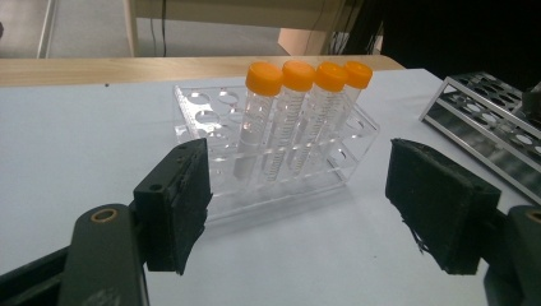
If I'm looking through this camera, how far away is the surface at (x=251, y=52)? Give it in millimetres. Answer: 2092 millimetres
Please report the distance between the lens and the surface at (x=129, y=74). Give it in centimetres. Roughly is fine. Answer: 37 centimetres
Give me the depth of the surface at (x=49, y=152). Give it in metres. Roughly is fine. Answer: 0.23 metres
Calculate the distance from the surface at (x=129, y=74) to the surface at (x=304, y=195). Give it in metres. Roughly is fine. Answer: 0.29 metres
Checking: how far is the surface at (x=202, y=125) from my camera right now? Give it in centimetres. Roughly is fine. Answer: 19 centimetres
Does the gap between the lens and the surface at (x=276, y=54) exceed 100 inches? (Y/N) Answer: N
